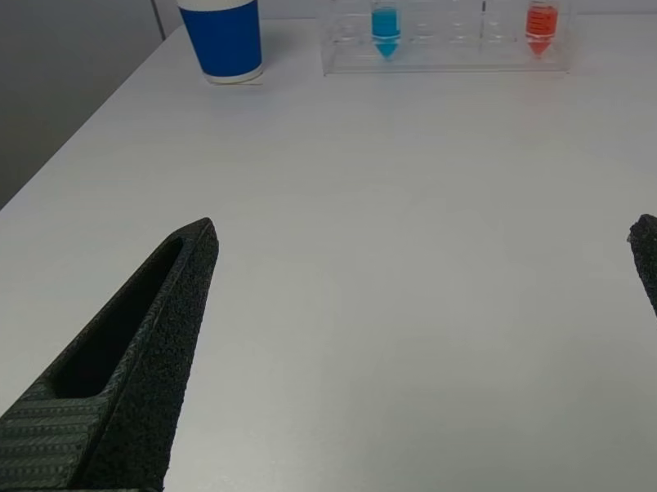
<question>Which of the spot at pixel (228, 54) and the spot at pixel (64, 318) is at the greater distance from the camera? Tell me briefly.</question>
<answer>It would be the spot at pixel (228, 54).</answer>
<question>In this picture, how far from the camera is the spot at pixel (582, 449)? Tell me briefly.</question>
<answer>About 21.0 cm from the camera.</answer>
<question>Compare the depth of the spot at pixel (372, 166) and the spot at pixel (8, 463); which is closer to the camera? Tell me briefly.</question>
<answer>It looks like the spot at pixel (8, 463) is nearer.</answer>
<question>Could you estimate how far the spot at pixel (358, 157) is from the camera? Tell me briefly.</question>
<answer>That's 39.9 cm.</answer>
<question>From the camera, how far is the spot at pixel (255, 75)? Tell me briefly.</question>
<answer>Roughly 52.2 cm.</answer>
